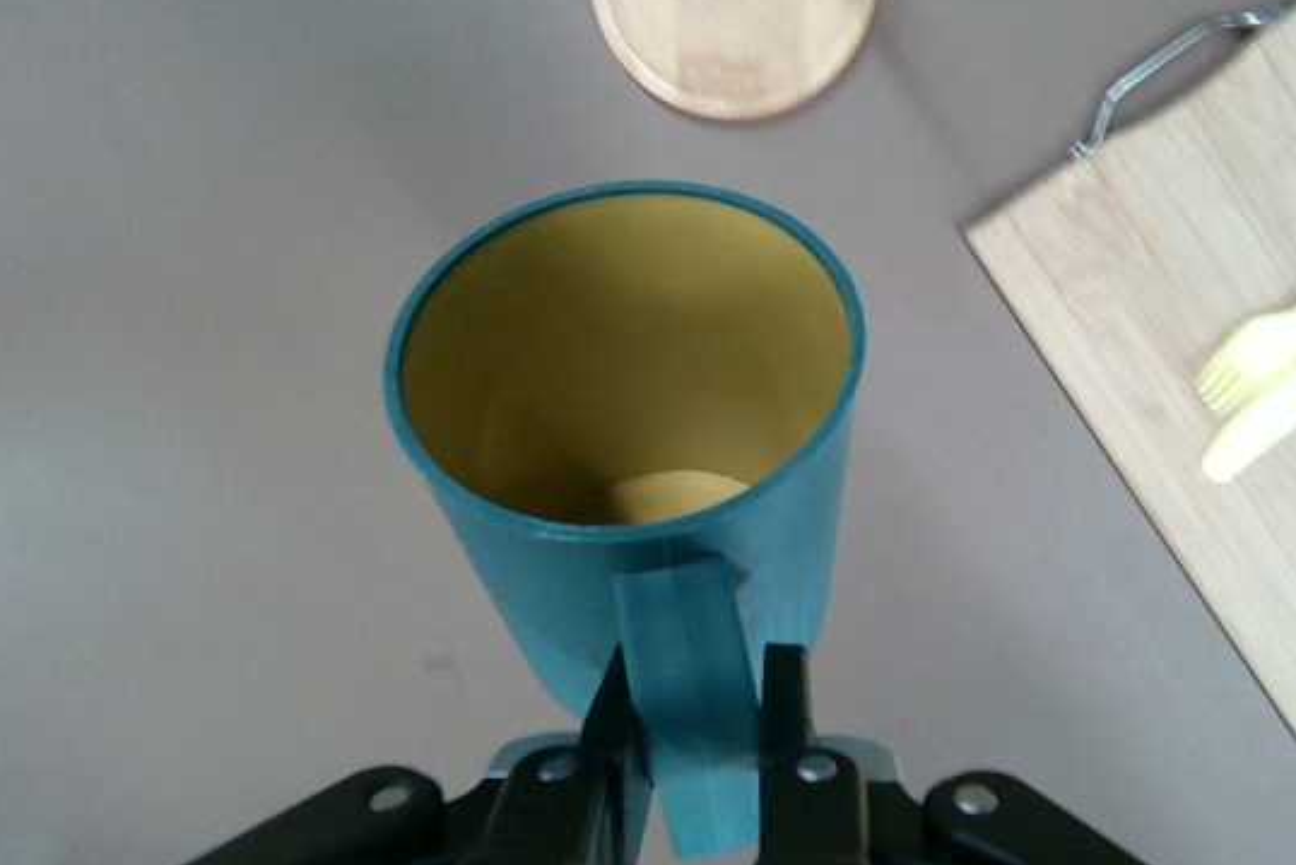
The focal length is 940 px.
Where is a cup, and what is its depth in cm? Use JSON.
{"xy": [629, 434], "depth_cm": 22.4}
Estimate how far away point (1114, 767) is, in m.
0.495
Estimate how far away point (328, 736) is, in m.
0.525
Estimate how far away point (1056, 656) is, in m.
0.489
